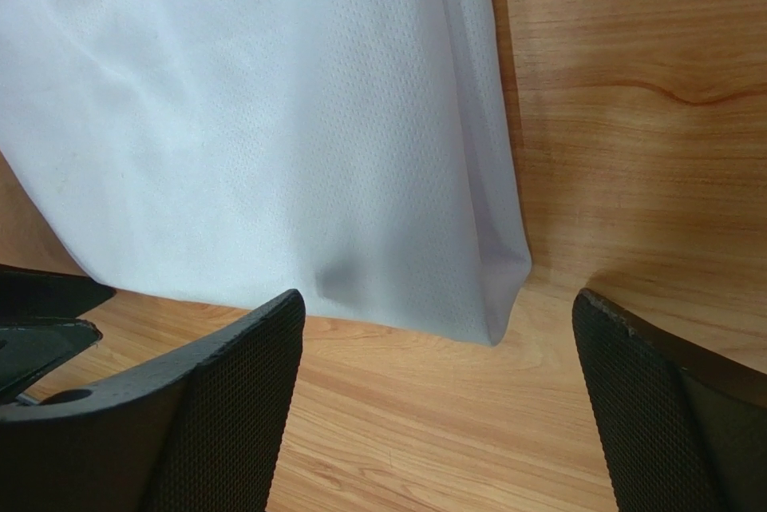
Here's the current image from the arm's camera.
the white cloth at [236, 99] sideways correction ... Left: 6.3 cm
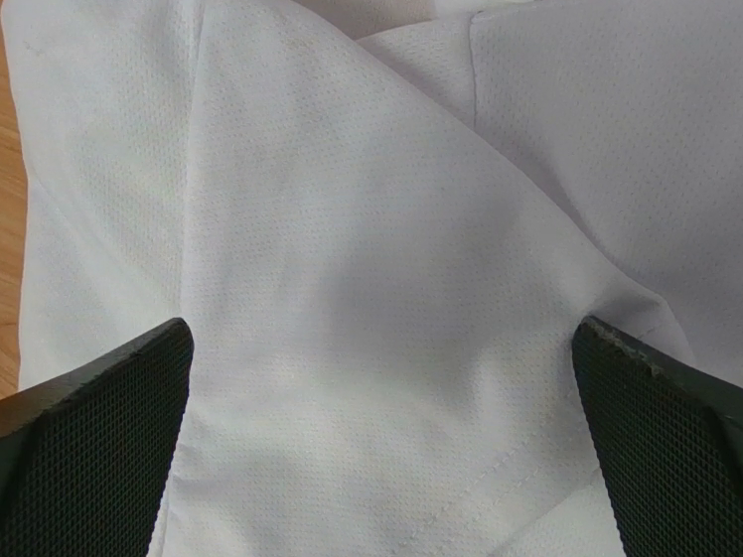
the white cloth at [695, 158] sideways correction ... Right: 6.4 cm
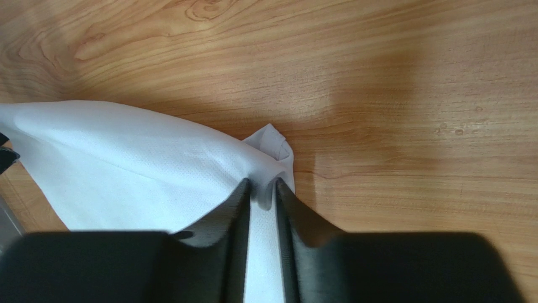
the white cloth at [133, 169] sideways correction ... Left: 8.4 cm
